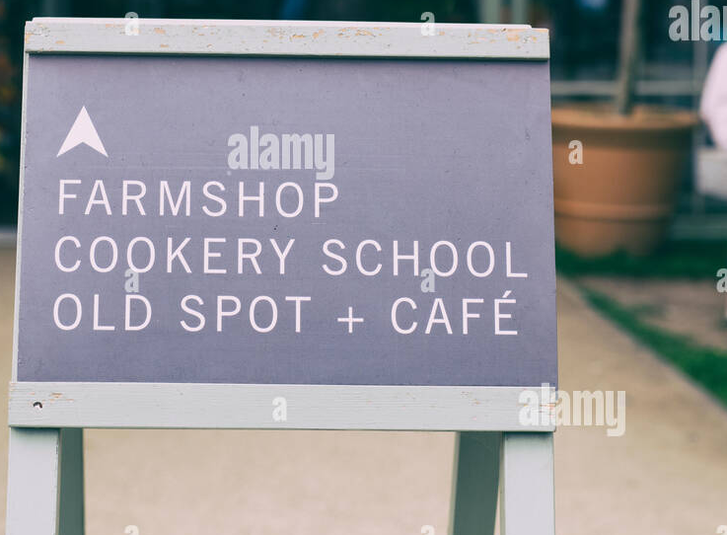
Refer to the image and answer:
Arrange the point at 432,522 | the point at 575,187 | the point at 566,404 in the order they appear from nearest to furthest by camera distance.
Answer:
the point at 432,522, the point at 566,404, the point at 575,187

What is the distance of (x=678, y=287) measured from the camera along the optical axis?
7.59 metres

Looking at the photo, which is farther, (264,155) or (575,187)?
(575,187)

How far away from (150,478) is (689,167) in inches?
205

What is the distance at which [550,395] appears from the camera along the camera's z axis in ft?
7.46

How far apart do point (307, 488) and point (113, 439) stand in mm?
808

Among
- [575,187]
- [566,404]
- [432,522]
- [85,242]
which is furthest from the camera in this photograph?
[575,187]

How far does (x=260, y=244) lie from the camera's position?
2.26m

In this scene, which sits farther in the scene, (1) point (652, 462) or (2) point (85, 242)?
(1) point (652, 462)

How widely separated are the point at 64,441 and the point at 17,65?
7170 millimetres

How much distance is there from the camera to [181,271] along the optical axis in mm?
2250

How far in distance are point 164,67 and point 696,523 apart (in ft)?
7.93

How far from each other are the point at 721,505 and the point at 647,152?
13.5 ft

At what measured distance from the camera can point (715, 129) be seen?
6530 millimetres

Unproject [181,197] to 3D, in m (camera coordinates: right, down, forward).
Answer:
(-0.29, -0.11, 2.26)

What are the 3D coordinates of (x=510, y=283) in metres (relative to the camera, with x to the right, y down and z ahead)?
(0.23, 0.03, 2.29)

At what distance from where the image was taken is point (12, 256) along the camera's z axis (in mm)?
8122

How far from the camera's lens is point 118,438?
4794mm

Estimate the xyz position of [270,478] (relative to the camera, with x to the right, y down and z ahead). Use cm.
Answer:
(-29, 65, 441)

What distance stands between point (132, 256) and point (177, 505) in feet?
6.59

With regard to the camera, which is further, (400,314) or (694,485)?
(694,485)

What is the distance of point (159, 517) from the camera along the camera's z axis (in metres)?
4.01

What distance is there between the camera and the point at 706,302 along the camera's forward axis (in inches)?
283
